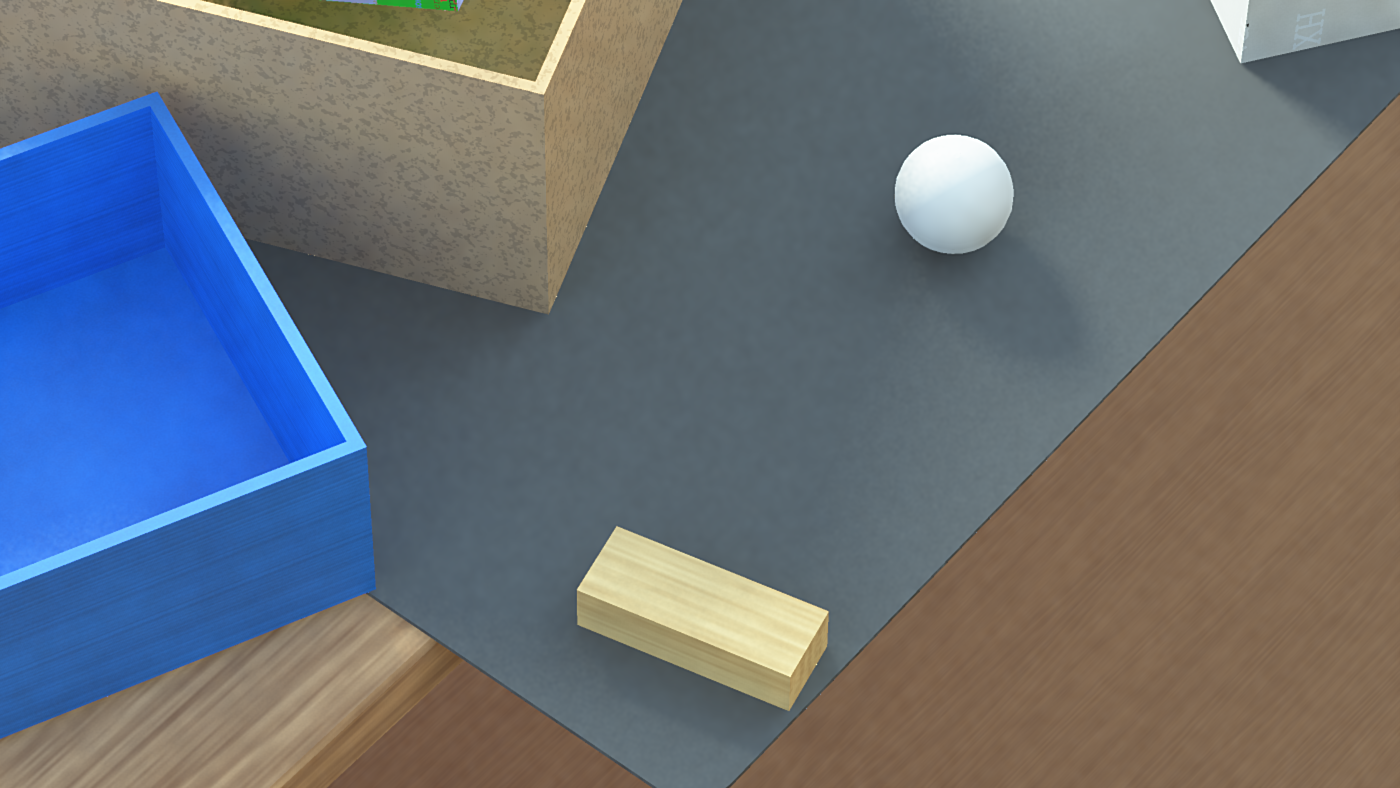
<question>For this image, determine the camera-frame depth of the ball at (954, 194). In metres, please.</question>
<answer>1.9 metres.</answer>
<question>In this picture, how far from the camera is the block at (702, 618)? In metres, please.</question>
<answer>1.9 metres.</answer>
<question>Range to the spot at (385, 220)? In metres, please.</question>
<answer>1.9 metres.</answer>
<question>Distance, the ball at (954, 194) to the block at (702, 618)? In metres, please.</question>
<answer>0.2 metres.</answer>
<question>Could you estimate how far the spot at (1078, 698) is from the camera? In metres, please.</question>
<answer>2.6 metres.</answer>
